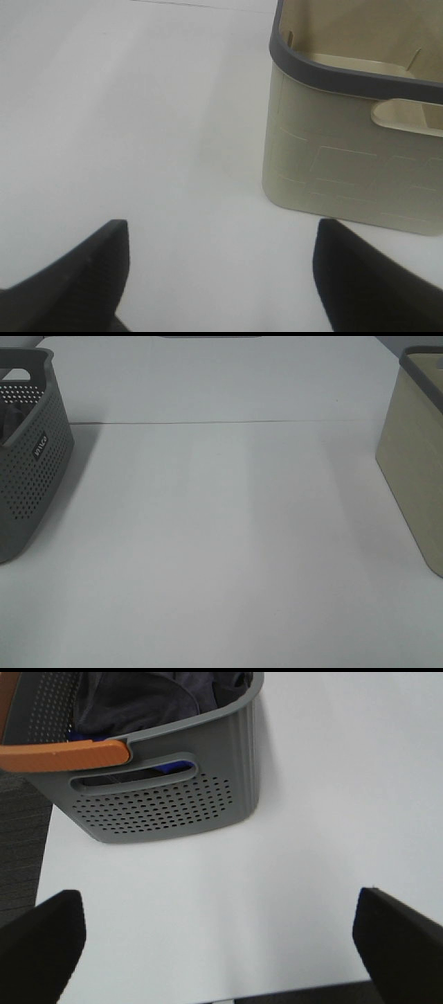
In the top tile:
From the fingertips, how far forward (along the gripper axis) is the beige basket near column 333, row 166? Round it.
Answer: approximately 18 centimetres
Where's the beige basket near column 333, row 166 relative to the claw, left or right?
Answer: right
